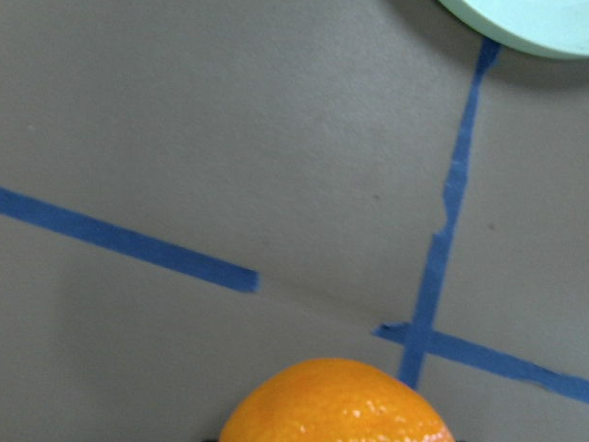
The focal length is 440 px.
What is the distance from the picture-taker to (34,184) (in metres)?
0.171

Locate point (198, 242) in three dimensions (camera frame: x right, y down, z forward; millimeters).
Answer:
(-39, 9, 178)

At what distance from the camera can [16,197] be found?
0.169 metres

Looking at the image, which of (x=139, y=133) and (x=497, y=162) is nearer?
(x=139, y=133)

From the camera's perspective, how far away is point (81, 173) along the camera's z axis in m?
0.174

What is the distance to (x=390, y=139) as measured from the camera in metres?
0.196

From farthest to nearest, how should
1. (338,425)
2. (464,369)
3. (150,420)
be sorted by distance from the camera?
1. (464,369)
2. (150,420)
3. (338,425)

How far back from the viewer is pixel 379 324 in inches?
7.26

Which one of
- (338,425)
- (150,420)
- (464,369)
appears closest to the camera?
(338,425)

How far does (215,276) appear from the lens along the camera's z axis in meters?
0.177

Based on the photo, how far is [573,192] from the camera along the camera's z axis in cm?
20.6

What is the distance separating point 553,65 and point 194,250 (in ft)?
0.626

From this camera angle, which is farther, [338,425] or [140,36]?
[140,36]

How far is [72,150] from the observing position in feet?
0.573

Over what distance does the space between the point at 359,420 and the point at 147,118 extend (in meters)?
0.138

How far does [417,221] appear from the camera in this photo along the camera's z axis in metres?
0.193

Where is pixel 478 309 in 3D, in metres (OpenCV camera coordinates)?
(0.080, 0.038, 0.192)

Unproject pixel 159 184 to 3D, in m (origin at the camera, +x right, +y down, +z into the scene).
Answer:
(-0.054, -0.015, 0.178)

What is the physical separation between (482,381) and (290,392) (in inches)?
3.69

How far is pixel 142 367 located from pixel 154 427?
0.022 m

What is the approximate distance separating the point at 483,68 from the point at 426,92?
3.2 centimetres

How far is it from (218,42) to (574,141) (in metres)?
0.172

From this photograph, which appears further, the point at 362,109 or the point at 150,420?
the point at 362,109
